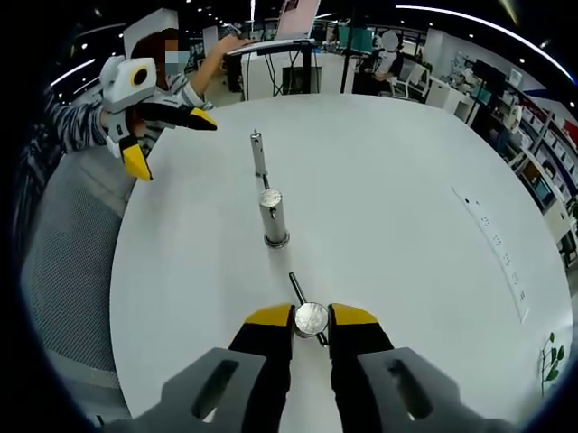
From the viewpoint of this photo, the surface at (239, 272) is 178 mm away.
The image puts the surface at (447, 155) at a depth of 335 mm.
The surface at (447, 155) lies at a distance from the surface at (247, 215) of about 449 mm.
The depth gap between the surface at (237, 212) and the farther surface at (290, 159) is 61 mm.
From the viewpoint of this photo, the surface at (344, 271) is 182 mm away.
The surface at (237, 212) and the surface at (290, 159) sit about 119 mm from each other.
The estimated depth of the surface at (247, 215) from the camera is 218 mm.
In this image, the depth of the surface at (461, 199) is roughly 250 mm.
